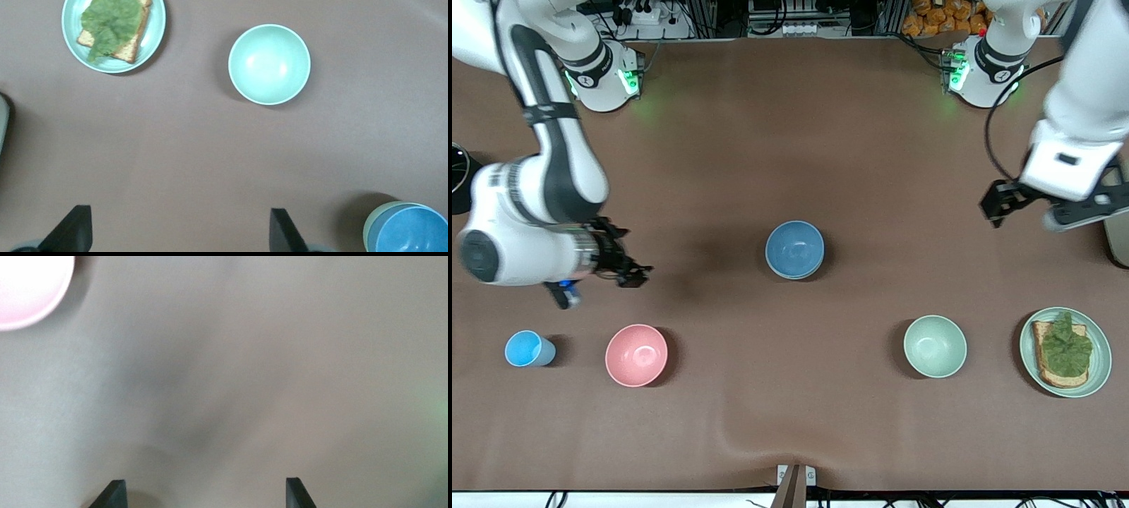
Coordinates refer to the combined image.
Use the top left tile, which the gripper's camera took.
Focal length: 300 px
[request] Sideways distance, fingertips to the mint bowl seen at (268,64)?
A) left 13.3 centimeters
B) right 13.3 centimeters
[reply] B
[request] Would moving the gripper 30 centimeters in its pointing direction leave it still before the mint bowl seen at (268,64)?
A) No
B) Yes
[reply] B
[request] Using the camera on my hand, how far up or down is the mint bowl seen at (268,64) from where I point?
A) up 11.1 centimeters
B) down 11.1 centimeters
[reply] A
